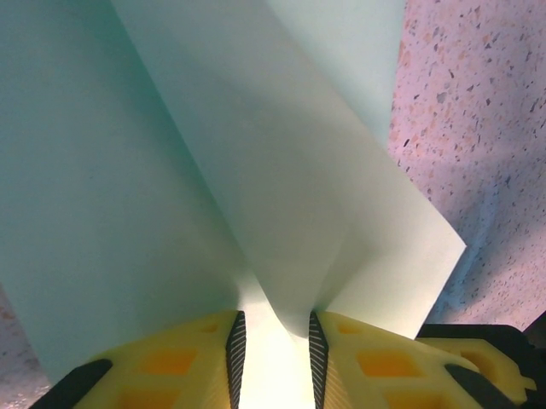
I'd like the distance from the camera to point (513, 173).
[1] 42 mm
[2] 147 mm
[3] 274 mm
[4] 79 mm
[2] 147 mm
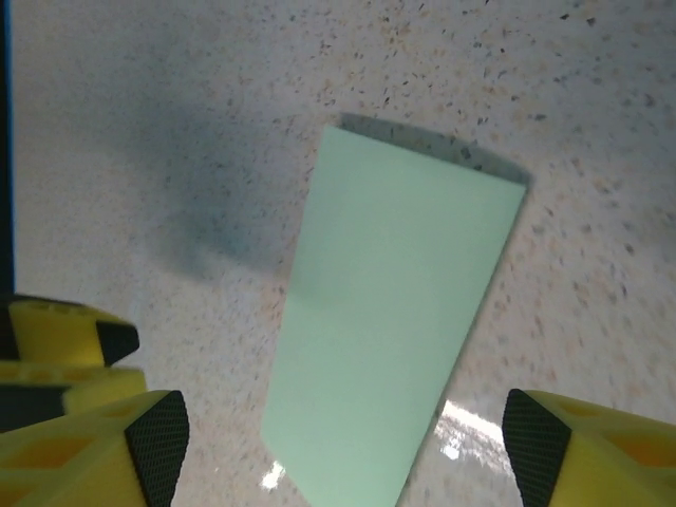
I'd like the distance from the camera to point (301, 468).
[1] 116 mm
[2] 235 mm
[2] 235 mm
